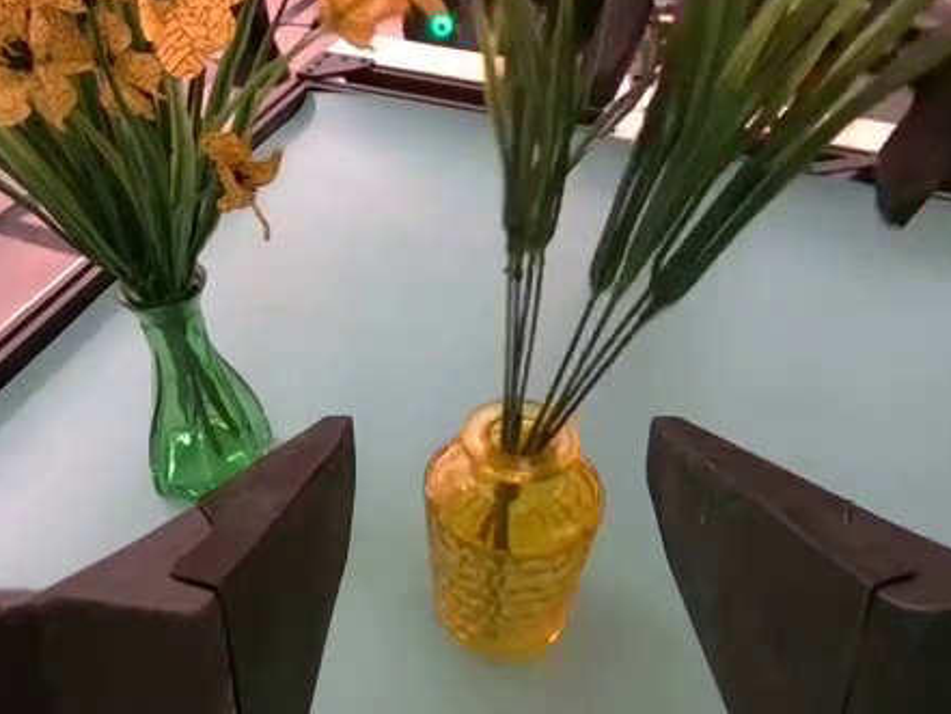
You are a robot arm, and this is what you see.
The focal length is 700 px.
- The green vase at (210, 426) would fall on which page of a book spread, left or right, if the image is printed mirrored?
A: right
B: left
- A
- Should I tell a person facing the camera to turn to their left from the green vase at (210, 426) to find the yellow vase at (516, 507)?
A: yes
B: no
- A
